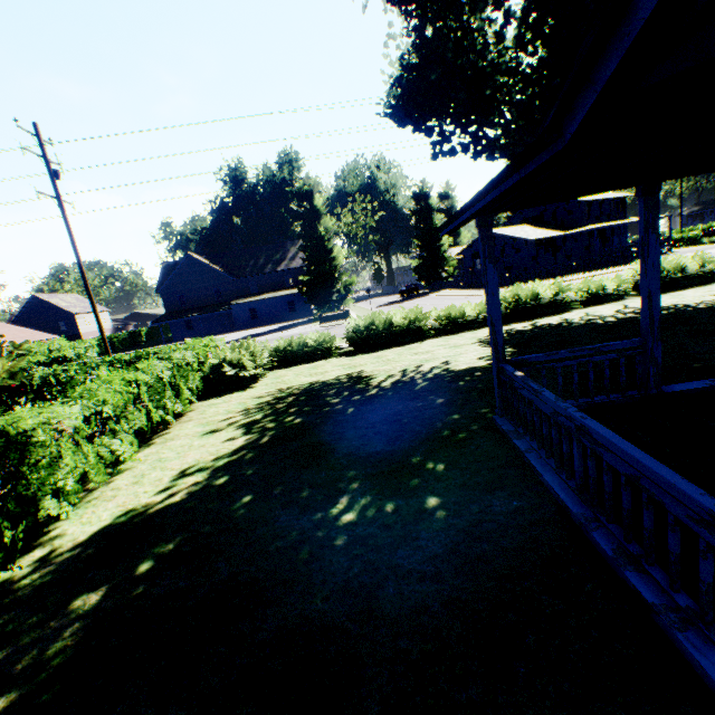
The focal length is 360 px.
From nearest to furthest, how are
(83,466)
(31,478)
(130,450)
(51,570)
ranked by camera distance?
(51,570) < (31,478) < (83,466) < (130,450)

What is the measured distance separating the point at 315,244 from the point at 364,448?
35877 millimetres

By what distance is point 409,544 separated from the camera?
4.00 meters

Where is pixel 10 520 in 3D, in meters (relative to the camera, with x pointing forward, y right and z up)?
(5.21, -5.05, -2.37)

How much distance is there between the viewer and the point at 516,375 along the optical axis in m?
5.30

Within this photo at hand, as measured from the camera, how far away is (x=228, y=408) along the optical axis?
1085cm

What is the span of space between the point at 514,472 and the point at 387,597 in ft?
8.46

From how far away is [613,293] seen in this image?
56.6ft

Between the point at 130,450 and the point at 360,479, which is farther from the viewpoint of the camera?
the point at 130,450

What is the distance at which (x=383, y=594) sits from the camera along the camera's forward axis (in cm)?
342

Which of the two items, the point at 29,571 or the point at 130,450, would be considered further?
the point at 130,450

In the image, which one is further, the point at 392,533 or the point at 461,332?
the point at 461,332

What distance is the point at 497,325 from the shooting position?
6023mm

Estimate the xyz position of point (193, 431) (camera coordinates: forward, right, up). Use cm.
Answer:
(926, -424, -192)

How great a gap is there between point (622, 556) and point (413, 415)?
471 cm

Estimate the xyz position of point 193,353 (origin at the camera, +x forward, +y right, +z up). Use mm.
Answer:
(12906, -5909, 141)

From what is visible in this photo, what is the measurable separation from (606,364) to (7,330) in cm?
7094

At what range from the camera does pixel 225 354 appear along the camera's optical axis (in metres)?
13.2

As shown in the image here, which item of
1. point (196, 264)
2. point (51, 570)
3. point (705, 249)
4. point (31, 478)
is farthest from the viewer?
point (196, 264)

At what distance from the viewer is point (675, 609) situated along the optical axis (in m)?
2.62

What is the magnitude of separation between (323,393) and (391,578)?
7.16 metres

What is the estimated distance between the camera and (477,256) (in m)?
47.8

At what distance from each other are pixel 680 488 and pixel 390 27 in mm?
18348
